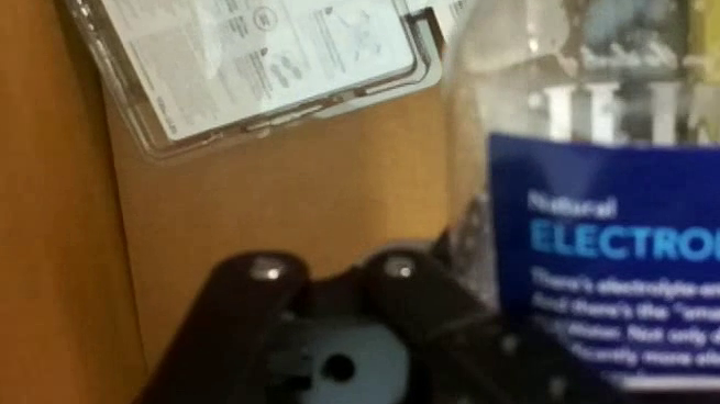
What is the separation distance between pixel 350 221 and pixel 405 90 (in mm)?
72

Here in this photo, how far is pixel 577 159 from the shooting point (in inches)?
3.75

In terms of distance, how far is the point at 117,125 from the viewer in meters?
0.356

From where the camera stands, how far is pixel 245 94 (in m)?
0.313

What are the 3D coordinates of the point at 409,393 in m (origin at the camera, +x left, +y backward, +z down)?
(-0.008, -0.122, 0.028)

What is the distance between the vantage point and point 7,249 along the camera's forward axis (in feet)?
1.001

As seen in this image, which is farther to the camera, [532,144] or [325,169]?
[325,169]

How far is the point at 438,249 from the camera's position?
0.427 feet

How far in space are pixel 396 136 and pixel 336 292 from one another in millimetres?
210

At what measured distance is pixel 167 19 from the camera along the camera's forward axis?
0.307m

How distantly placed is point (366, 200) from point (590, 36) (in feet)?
0.816

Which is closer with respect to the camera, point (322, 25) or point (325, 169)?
point (322, 25)

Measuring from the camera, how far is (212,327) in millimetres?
111

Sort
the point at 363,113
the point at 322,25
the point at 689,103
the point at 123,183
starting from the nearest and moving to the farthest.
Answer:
1. the point at 689,103
2. the point at 322,25
3. the point at 363,113
4. the point at 123,183

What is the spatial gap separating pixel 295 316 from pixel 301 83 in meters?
0.203

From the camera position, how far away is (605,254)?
0.315 ft

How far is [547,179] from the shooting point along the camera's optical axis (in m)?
0.098

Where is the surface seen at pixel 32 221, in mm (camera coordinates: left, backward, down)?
(116, -317, 6)

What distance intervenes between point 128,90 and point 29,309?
0.086m

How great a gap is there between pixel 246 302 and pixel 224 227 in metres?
0.252

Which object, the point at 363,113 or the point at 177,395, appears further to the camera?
the point at 363,113

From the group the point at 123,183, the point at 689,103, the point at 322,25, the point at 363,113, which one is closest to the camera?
the point at 689,103

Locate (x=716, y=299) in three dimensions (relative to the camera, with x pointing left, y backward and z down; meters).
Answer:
(-0.043, -0.093, 0.012)
